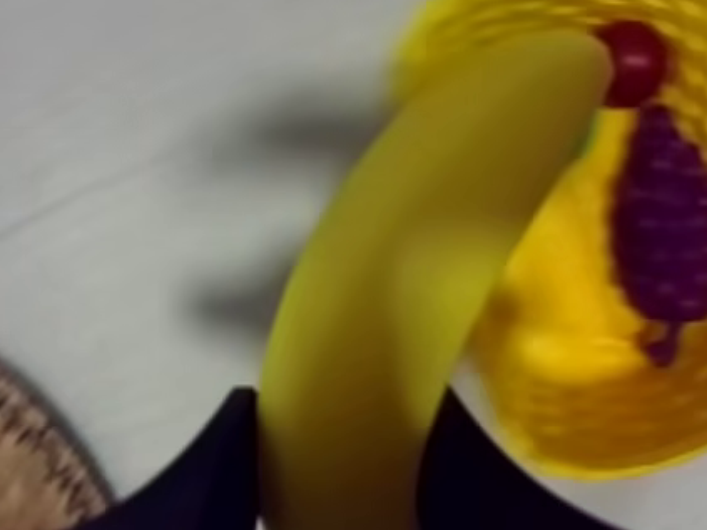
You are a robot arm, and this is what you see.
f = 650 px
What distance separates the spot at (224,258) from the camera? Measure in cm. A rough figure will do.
34
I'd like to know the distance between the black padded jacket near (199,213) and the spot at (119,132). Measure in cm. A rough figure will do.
no black padded jacket visible
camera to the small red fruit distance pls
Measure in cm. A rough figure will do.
29
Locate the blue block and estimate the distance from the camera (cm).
no blue block visible
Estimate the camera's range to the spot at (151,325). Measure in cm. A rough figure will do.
35
